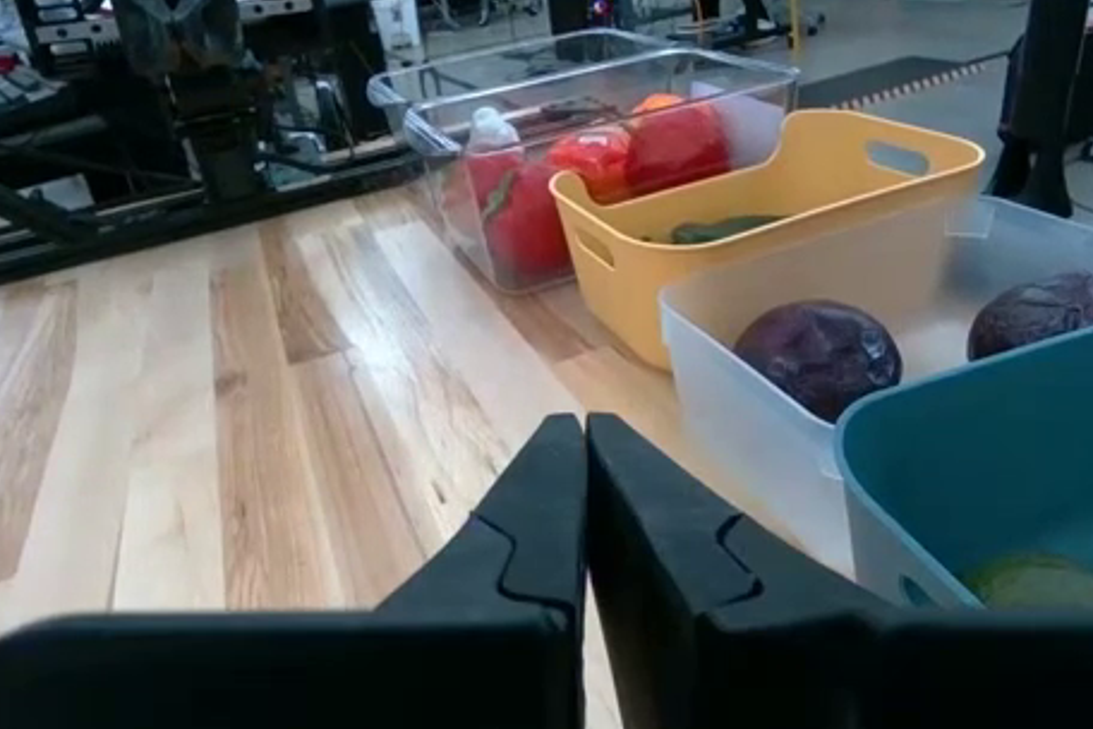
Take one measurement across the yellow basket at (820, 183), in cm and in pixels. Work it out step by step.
Real size ≈ 20.2 cm
Opposite edges: (578, 280), (974, 176)
Size in the image = √((974 − 578)² + (280 − 176)²) = 409 px
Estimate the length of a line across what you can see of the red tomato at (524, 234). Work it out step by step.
Real size ≈ 7.2 cm
Opposite edges: (513, 174), (534, 285)
Size in the image = √((534 − 513)² + (285 − 174)²) = 113 px
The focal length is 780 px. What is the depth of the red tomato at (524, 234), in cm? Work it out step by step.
Depth = focal length × real size / size in the image = 780 × 7.2 / 113 = 49.7 cm
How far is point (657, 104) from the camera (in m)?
0.585
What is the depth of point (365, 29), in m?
1.203
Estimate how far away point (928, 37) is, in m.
4.731
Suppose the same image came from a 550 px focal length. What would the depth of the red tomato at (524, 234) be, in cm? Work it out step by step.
Depth = focal length × real size / size in the image = 550 × 7.2 / 113 = 35.0 cm
